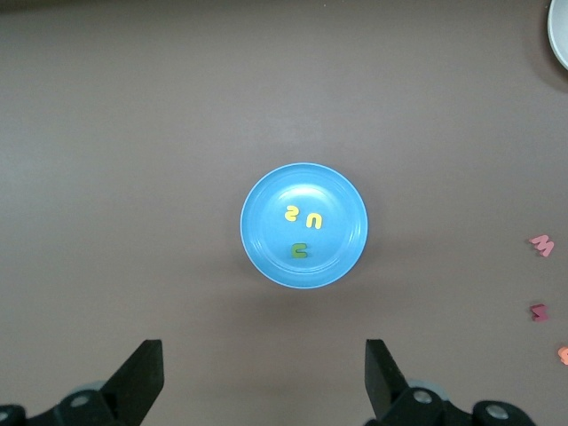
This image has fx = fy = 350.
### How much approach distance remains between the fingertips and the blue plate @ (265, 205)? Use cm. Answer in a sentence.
Looking down the gripper's axis, the fingertips are behind the blue plate @ (265, 205) by 39.2 centimeters.

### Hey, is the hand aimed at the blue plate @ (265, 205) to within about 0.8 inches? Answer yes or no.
No

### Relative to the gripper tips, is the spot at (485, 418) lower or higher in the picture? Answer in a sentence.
The spot at (485, 418) is lower in the picture.

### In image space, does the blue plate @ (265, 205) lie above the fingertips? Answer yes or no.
Yes.

